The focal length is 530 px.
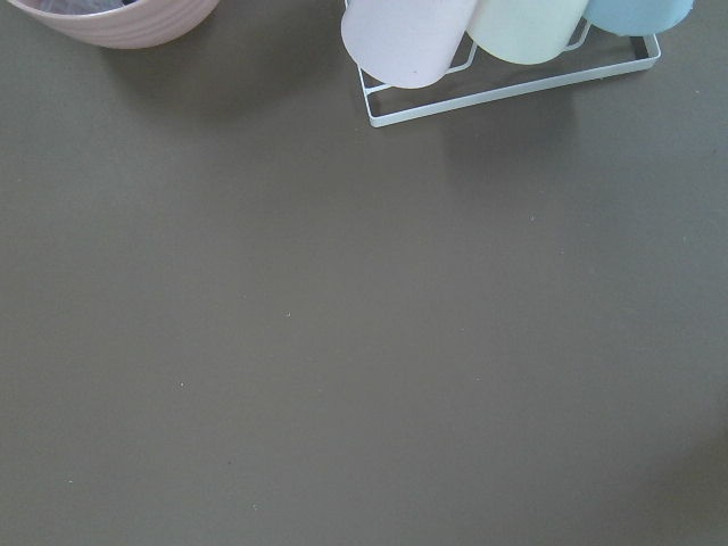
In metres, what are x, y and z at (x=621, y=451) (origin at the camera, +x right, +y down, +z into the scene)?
(0.179, 0.122, 0.369)

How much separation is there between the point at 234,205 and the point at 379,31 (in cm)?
18.4

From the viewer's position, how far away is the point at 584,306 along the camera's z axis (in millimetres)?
388

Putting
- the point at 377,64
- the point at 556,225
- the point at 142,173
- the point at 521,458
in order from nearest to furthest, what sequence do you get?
the point at 377,64, the point at 521,458, the point at 556,225, the point at 142,173

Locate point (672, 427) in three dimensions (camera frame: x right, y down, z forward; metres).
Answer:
(0.215, 0.106, 0.369)

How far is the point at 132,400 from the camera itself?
40.3 centimetres

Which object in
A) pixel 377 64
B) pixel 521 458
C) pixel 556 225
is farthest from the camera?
pixel 556 225

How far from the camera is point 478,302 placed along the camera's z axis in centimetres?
39.5

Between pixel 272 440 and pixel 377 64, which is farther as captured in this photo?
pixel 272 440

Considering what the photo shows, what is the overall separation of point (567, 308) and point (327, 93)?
25.4 centimetres

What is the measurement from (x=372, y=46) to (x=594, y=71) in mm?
198

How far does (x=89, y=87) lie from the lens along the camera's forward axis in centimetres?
45.4

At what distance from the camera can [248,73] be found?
444mm

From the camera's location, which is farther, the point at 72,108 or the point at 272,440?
the point at 72,108

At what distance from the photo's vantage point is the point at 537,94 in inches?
16.55

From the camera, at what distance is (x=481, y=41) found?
331 millimetres

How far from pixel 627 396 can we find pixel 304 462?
0.773ft

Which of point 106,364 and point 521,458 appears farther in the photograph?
point 106,364

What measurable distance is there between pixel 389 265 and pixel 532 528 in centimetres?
21.0

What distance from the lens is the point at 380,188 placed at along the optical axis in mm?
417

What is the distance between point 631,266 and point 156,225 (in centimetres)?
36.9

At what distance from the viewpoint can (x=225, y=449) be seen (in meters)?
0.391

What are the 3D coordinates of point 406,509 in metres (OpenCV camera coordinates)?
(0.030, 0.164, 0.373)
